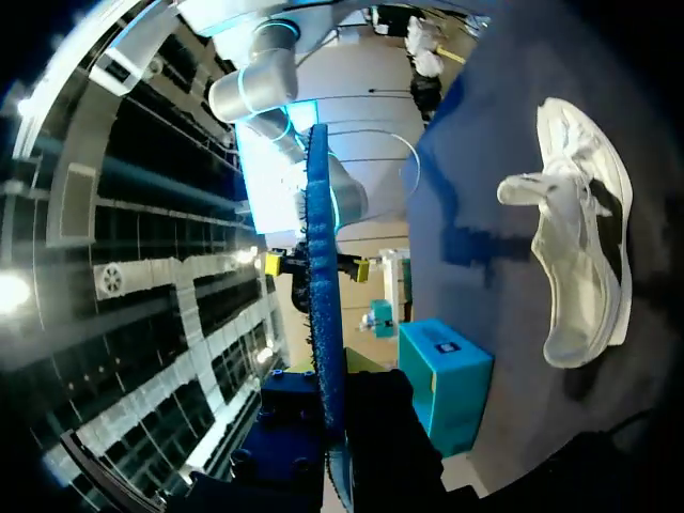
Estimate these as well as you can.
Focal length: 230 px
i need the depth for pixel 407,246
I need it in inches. approx. 90.9 in
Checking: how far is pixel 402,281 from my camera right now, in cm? approx. 205.9 cm
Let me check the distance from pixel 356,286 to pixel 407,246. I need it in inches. approx. 28.0 in
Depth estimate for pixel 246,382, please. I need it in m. approx. 5.537 m
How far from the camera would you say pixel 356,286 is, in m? approx. 2.474 m
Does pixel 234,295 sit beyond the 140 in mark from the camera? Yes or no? yes
